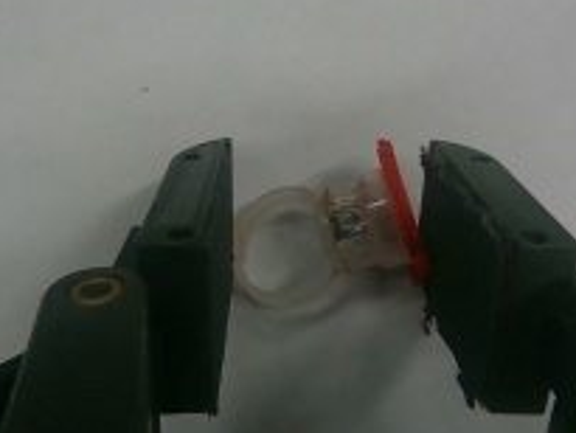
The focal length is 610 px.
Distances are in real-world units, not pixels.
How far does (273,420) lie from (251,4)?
0.084 m

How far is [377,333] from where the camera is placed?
106 millimetres

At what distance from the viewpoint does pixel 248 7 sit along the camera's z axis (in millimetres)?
129

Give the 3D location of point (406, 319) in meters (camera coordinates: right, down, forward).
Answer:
(0.020, 0.017, 0.104)

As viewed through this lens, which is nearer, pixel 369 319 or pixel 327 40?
pixel 369 319

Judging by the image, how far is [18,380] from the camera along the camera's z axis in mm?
58

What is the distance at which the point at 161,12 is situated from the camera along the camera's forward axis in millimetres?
128

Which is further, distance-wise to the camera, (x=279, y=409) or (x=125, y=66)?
(x=125, y=66)

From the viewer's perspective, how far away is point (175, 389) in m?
0.078

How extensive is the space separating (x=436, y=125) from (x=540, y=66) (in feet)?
0.090

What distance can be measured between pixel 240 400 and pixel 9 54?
84mm

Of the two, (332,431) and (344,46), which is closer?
(332,431)

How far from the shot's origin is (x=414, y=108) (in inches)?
4.77

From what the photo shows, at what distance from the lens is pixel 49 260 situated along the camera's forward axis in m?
0.108

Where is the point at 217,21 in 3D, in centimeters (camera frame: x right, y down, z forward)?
(-1.5, -4.2, 12.7)

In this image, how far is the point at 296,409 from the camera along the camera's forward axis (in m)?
0.101

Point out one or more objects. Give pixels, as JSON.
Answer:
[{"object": "clear ring", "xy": [282, 248]}]

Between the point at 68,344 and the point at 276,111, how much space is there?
0.228 ft
